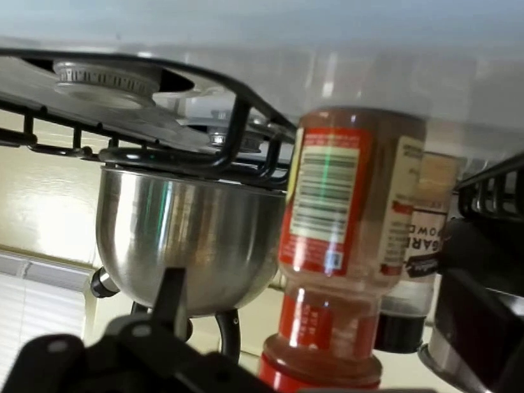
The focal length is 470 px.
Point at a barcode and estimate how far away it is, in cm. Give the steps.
Position in the image: (327, 176)
Edges: (316, 239), (331, 147)
Apparent size = √((331 - 316)² + (239 - 147)²) = 93 px
Real size ≈ 3.1 cm
Distance = focal length · real size / apparent size = 470 · 3.1 / 93 = 15.7 cm
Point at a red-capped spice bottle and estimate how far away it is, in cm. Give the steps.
Position in the image: (358, 144)
Edges: (281, 243), (402, 262)
Apparent size = √((402 - 281)² + (262 - 243)²) = 122 px
Real size ≈ 4.2 cm
Distance = focal length · real size / apparent size = 470 · 4.2 / 122 = 16.2 cm
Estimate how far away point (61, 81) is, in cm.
25.6
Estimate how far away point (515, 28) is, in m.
0.079
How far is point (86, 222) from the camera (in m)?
1.020
